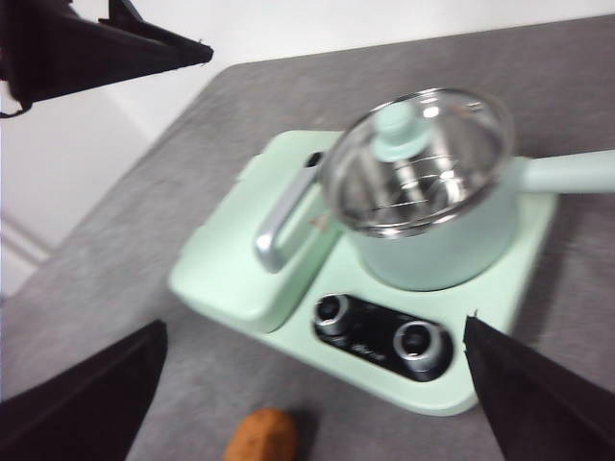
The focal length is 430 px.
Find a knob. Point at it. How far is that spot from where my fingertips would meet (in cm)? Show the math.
Where the fingertips would meet: pixel (318, 332), depth ≈ 12.3 cm
Knob: pixel (332, 311), depth ≈ 38.2 cm
Forward = object depth − fingertip depth = 38.2 − 12.3 = 25.9 cm
Right of the fingertips ≈ 1.4 cm
Down from the fingertips ≈ 4.3 cm
Distance = √(forward² + right² + down²) = √(25.9² + 1.4² + 4.3²) = 26.3 cm
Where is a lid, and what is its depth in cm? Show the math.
Position in the image: (424, 157)
Edges: (328, 204), (509, 117)
Size in the image = √((509 − 328)² + (204 − 117)²) = 201 px
Actual size ≈ 15.7 cm
Depth = focal length × actual size ÷ size in the image = 430 × 15.7 ÷ 201 = 33.6 cm
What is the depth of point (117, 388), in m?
0.10
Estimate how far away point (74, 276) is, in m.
0.76
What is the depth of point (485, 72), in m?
0.61
